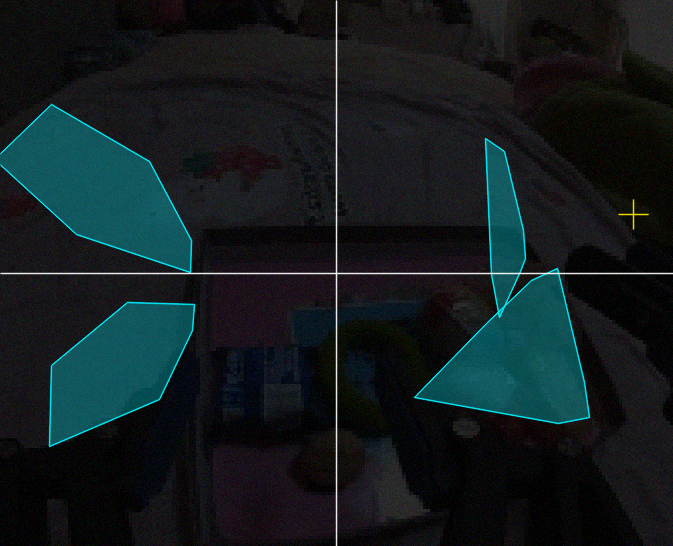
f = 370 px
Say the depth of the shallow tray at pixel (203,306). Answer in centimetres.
24.5 cm
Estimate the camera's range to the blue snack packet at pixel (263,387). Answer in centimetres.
19.7 cm
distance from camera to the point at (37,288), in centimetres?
23.1 cm
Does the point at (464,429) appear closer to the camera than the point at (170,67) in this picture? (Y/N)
Y
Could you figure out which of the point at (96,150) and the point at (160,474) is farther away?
The point at (96,150)
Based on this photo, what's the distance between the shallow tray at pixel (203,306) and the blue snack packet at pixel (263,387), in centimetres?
8.1 cm
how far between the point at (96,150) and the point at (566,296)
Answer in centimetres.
58.7 cm
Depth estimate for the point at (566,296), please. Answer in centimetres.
33.7 cm
